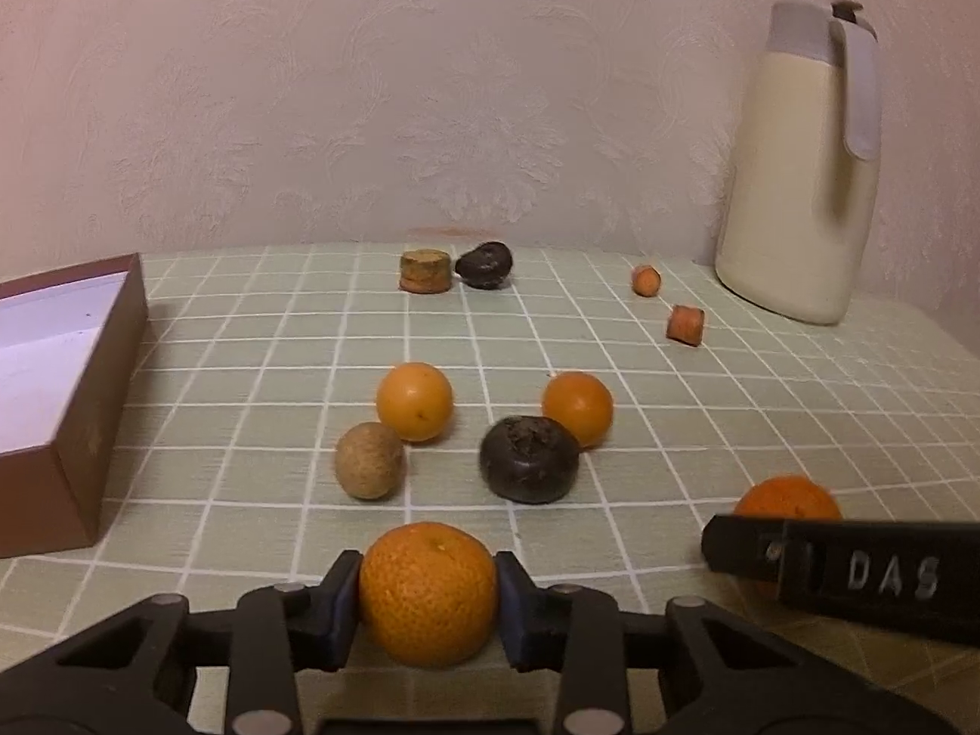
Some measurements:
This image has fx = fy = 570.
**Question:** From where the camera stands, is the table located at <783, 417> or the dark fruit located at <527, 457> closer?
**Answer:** dark fruit

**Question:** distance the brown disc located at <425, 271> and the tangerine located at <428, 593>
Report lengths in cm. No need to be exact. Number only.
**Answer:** 28

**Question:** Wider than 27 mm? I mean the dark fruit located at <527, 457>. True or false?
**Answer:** True

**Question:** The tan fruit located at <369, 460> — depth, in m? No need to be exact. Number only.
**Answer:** 0.20

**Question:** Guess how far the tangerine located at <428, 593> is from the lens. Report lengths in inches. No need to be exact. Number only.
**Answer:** 5

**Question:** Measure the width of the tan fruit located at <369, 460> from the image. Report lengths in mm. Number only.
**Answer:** 25

